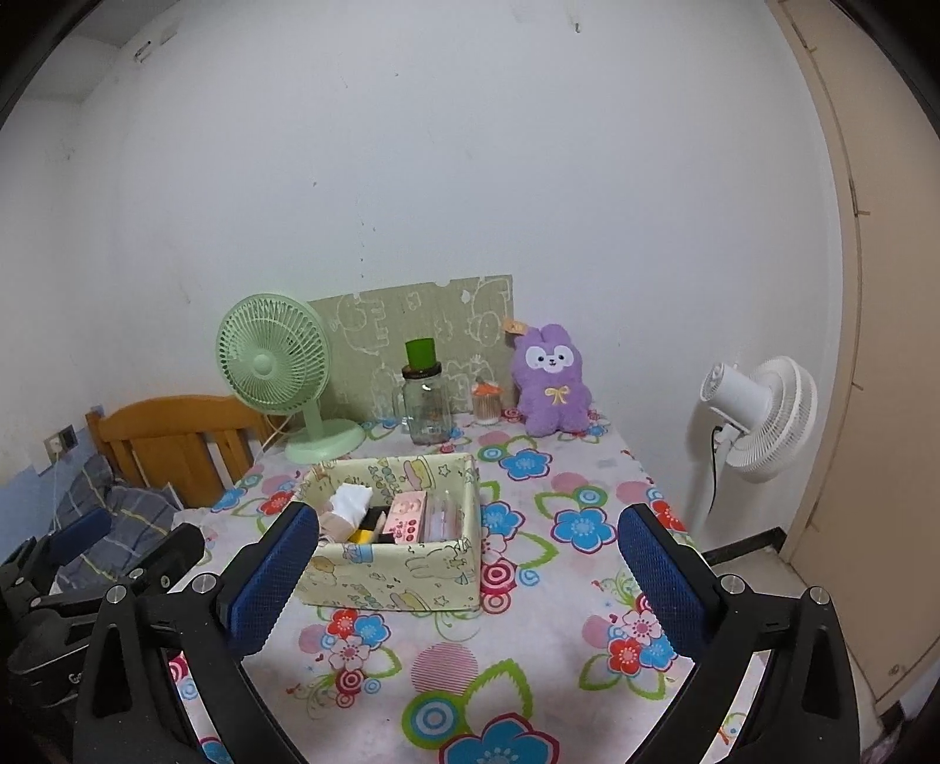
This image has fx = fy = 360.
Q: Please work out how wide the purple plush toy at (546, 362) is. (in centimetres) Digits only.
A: 12.0
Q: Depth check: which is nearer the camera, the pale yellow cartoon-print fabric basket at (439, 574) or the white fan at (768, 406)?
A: pale yellow cartoon-print fabric basket
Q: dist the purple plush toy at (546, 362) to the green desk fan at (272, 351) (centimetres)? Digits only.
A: 47.5
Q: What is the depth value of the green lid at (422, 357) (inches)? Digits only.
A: 24.3
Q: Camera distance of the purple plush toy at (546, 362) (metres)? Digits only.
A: 0.650
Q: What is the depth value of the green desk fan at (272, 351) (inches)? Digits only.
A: 20.1
